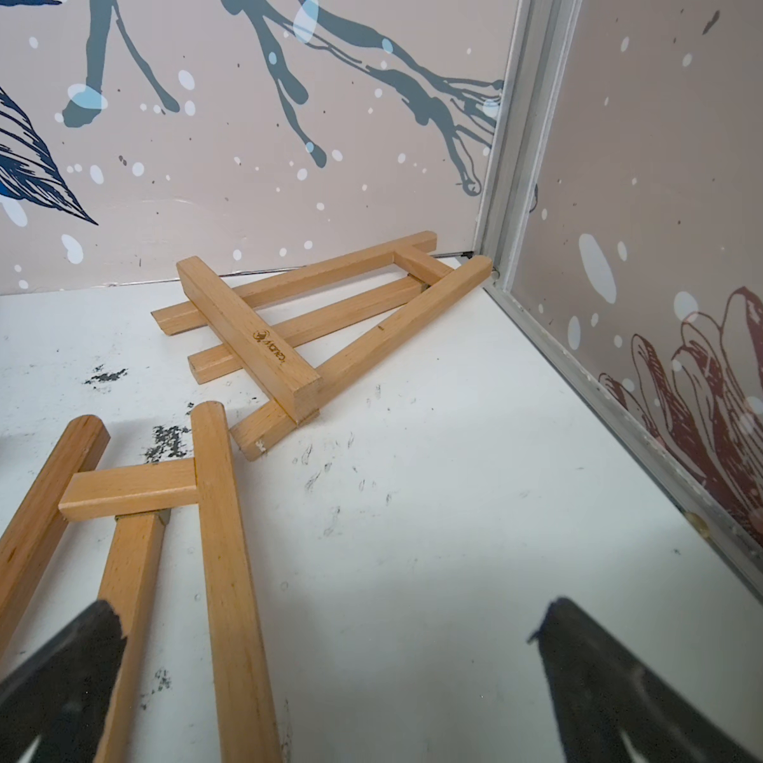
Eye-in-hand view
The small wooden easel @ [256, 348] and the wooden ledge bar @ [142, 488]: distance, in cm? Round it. Roughly 10 centimeters.
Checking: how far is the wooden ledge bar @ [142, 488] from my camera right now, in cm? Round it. Roughly 21 centimeters.
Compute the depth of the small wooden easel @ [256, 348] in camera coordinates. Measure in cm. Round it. Roughly 26 centimeters.
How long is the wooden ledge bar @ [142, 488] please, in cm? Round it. Roughly 6 centimeters.
